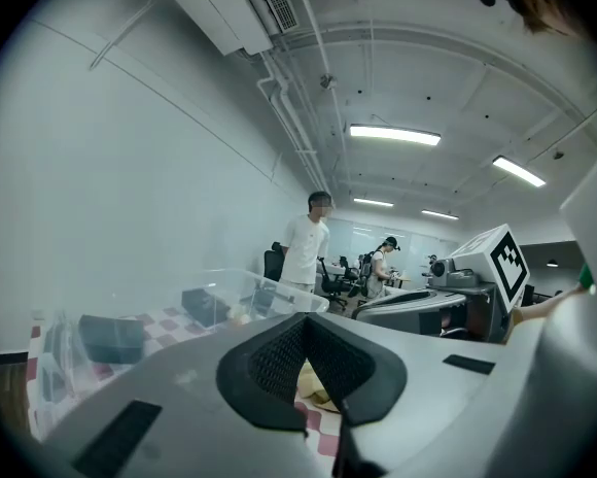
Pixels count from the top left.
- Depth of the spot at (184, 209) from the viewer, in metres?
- Around 1.267 metres.
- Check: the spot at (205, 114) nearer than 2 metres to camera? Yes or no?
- Yes.
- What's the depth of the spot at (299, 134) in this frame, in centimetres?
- Around 208.5 centimetres.
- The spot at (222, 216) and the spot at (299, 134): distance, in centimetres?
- Around 163.4 centimetres.
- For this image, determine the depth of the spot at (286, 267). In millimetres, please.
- Around 1437 millimetres.
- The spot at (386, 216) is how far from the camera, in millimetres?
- Around 4778 millimetres.
